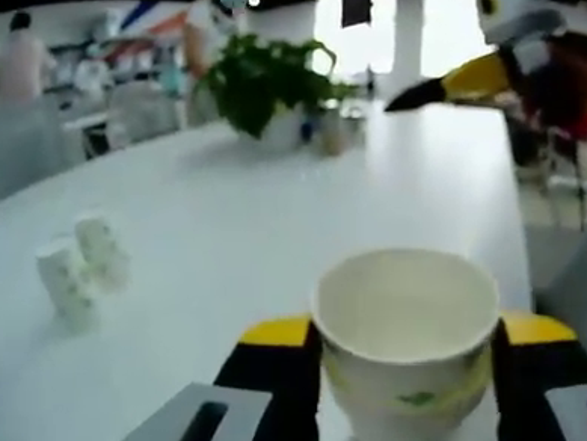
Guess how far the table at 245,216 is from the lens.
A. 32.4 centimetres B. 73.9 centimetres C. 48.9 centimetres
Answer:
C
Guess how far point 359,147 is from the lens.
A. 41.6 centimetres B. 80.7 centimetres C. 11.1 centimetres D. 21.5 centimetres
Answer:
B
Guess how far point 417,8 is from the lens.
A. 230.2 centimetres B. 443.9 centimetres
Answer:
B
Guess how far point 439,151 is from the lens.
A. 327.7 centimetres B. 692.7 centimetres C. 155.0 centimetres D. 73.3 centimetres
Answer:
D
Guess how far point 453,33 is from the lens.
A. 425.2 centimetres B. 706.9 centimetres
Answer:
A
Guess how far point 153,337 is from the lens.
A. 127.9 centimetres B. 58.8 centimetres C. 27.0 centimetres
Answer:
C
